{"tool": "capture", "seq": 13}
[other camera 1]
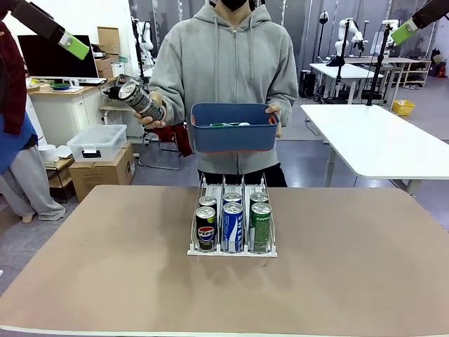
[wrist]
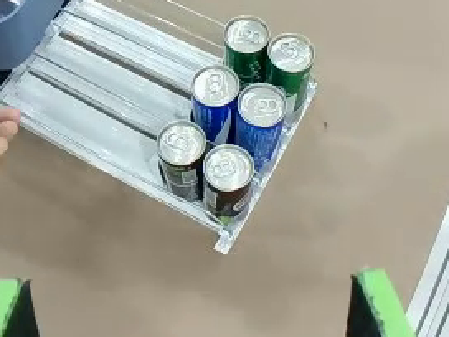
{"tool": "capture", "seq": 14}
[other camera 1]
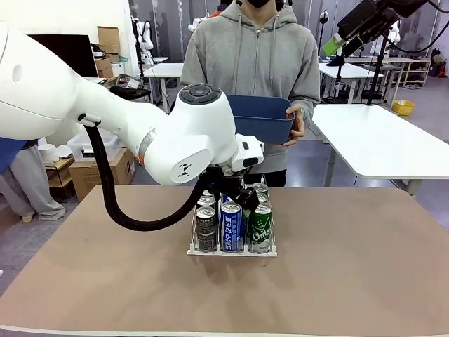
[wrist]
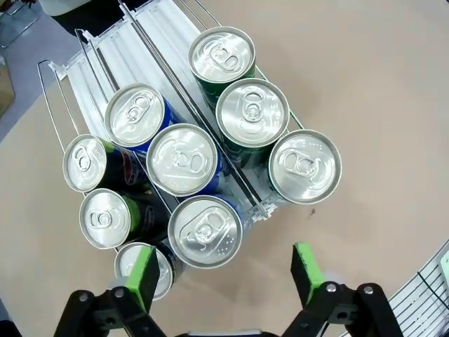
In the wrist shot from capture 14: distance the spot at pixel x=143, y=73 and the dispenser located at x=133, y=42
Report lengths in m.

Around 0.062 m.

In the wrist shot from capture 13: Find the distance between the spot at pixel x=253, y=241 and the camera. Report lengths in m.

Around 0.704 m.

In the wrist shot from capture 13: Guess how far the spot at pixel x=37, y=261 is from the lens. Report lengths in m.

Around 0.686 m.

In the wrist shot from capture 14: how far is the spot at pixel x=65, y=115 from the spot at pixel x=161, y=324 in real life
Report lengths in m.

Around 0.350 m.

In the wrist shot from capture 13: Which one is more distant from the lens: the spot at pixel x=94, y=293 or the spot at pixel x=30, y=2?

The spot at pixel x=94, y=293.

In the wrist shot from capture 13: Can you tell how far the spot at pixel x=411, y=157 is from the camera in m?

Around 0.747 m.

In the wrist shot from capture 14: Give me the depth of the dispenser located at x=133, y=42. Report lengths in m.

Around 0.335 m.

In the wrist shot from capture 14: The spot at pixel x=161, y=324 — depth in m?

Around 0.308 m.

